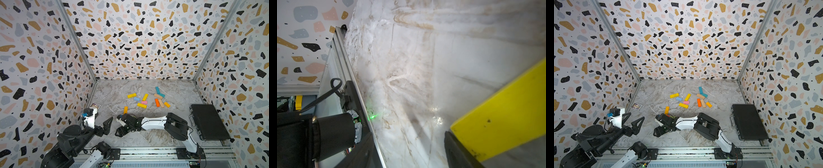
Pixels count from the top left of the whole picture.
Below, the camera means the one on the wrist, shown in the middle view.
Input: Would you say the yellow block at column 502, row 110 is left or right of the gripper? Reply in plain English.
Output: Easy: right.
Input: Based on the hand-eye camera, up or down to aim at the yellow block at column 502, row 110? Reply in plain English.
Output: Move the hand up.
